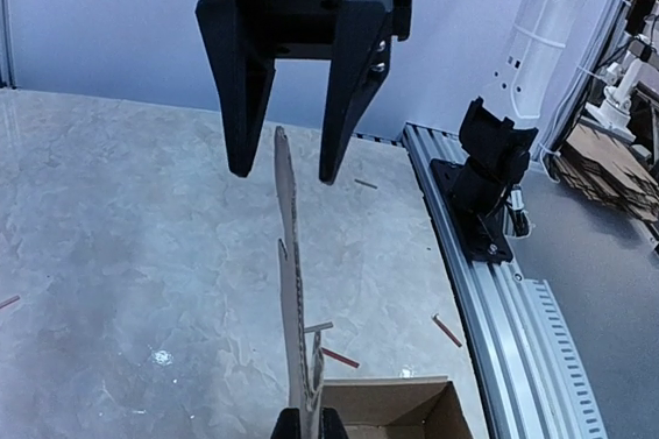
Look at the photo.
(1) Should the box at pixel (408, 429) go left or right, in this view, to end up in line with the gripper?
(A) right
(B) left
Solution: B
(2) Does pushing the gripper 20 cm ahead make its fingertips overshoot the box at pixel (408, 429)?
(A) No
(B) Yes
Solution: B
